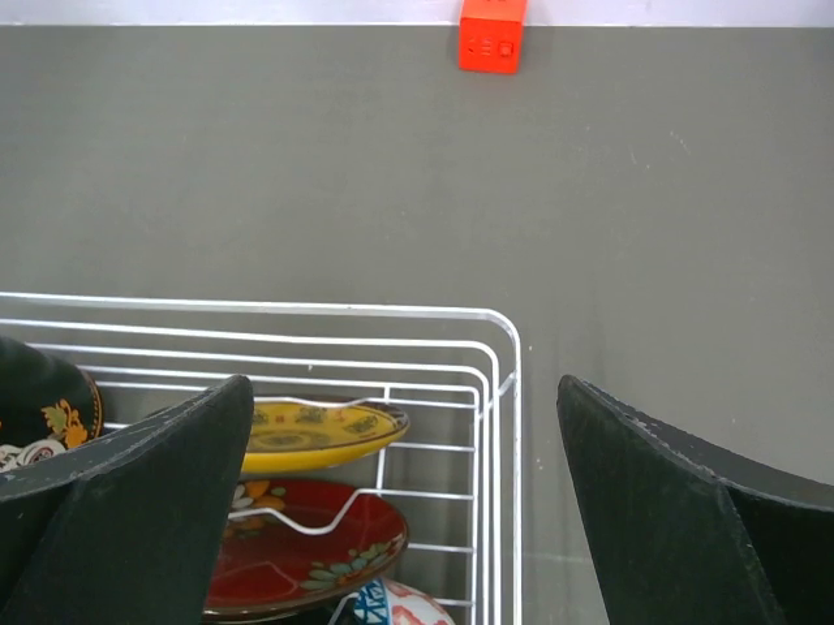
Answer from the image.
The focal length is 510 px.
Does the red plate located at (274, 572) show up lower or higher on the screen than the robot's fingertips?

lower

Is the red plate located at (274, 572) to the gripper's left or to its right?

left

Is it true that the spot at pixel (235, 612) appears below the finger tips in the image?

yes

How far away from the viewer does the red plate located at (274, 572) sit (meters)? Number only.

0.230

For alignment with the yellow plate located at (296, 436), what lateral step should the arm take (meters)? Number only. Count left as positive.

0.061

